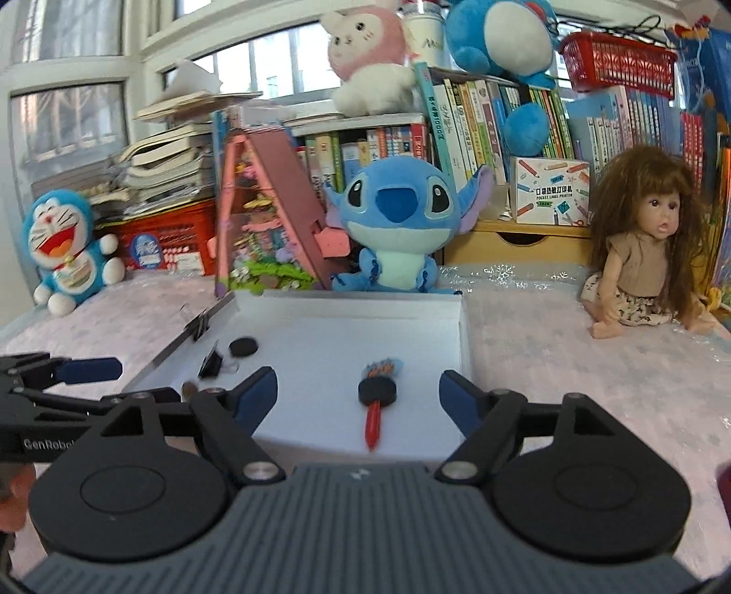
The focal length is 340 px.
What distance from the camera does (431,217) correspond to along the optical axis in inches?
14.82

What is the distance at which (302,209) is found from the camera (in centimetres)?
44.4

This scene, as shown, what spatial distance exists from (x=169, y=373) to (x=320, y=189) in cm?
34.7

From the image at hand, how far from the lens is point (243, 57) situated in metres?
0.713

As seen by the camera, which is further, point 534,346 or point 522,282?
point 522,282

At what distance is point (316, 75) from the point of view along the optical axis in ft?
2.304

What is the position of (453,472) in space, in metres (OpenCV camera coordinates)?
(0.017, 0.034, 0.056)

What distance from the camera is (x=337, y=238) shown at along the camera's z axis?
17.53 inches

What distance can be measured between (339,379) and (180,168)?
0.447 metres

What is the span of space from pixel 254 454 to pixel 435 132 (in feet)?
1.642

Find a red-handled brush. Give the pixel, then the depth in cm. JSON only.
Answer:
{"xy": [375, 406], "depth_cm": 26.6}

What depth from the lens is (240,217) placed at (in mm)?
442

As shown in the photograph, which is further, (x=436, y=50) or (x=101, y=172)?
(x=101, y=172)

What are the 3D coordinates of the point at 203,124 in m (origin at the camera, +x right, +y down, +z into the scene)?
(-0.271, -0.285, 0.491)

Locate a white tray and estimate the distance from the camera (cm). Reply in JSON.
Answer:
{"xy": [464, 338], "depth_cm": 32.7}

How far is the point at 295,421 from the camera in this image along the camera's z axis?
268mm

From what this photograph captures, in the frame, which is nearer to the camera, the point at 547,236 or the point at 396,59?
the point at 547,236

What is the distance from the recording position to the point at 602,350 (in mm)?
303

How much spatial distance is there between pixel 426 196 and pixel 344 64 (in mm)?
350
